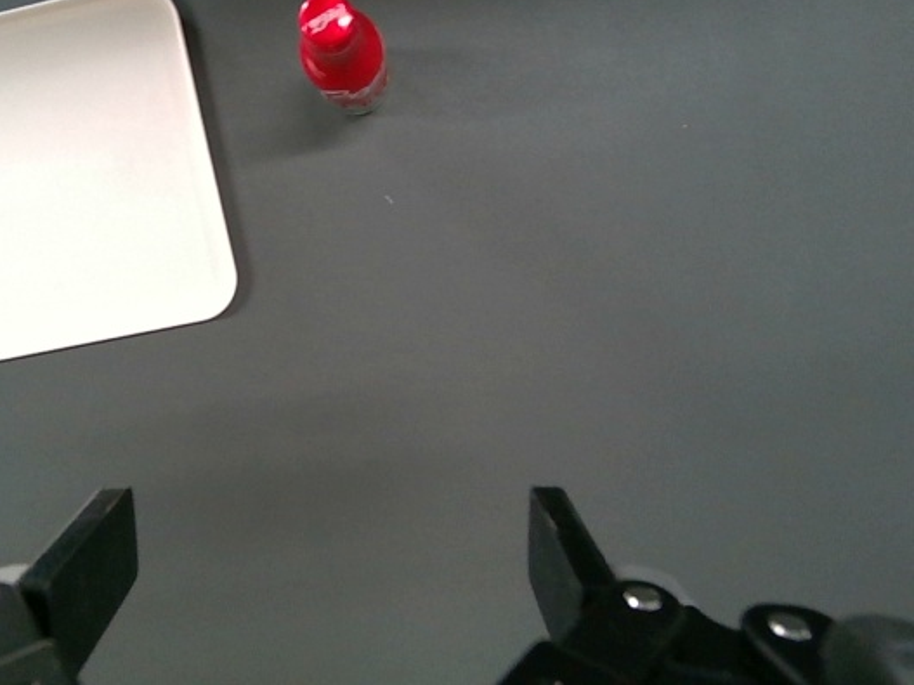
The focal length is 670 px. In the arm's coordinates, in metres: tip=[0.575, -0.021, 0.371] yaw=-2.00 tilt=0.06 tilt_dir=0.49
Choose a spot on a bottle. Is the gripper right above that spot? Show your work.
Bottle: at (342, 51)
Spot straight below the gripper: (380, 292)
Error right in the image ≈ -0.013 m
Error up in the image ≈ 0.151 m
Image right, in the arm's axes = (cos(yaw), sin(yaw)) = (cos(-2.00), sin(-2.00)) = (-0.416, -0.909)
Image up, in the arm's axes = (-sin(yaw), cos(yaw)) = (0.909, -0.416)
Move = error right × image right + error up × image up = -0.013 × (-0.416, -0.909) + 0.151 × (0.909, -0.416) = (0.143, -0.051) m
Goal = tip + move = (0.575, -0.021) + (0.143, -0.051) = (0.718, -0.072) m
Distance to move = √(0.143² + (-0.051)²) = 0.152 m
Lined up (within 0.02 m)? 0.152 ≥ 0.02, so no
